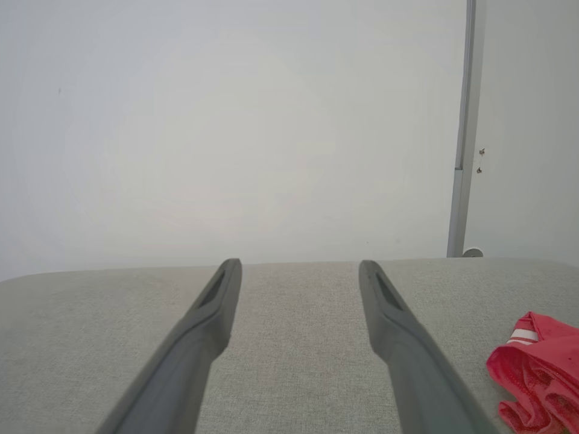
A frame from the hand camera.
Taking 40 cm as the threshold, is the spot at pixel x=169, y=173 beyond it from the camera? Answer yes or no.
yes
